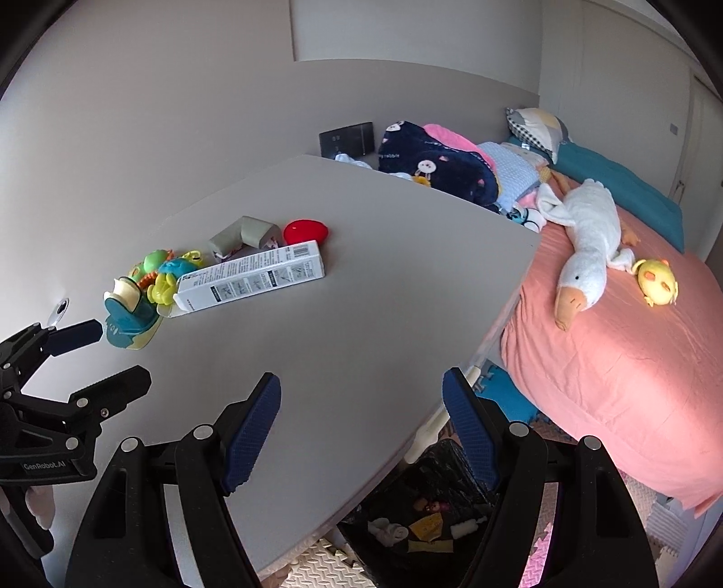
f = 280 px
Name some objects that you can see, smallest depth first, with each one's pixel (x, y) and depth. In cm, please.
teal plastic toy: [132, 321]; 20.7 cm
white cardboard box: [265, 271]; 23.2 cm
red plastic toy: [300, 230]; 27.3 cm
navy blue blanket: [406, 147]; 57.3 cm
light blue pillow: [516, 177]; 75.2 cm
checkered pillow: [536, 127]; 116.7 cm

